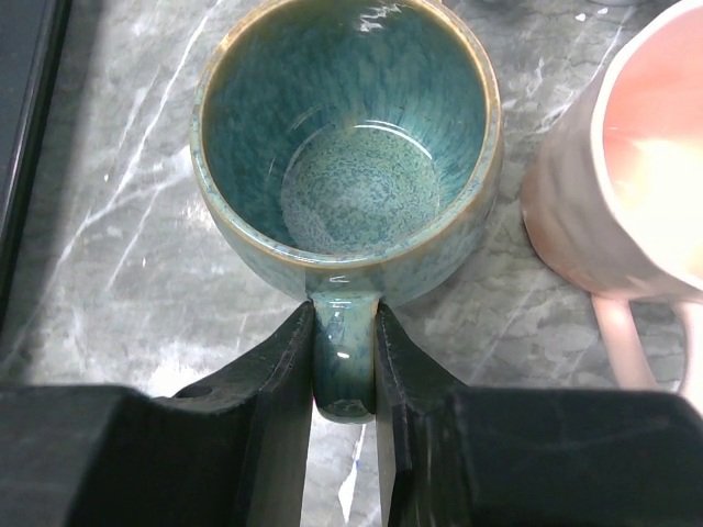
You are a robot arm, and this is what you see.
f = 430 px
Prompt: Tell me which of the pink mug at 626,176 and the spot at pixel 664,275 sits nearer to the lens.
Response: Of the two, the pink mug at 626,176 and the spot at pixel 664,275, the one nearest the camera is the spot at pixel 664,275.

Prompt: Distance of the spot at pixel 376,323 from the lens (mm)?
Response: The spot at pixel 376,323 lies at roughly 128 mm from the camera.

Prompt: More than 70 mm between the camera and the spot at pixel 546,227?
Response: yep

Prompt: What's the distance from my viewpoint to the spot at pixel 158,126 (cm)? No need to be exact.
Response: The depth of the spot at pixel 158,126 is 22 cm.

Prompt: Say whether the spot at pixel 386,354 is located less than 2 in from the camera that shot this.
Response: nope

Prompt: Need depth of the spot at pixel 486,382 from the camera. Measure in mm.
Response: The range from the camera to the spot at pixel 486,382 is 200 mm.

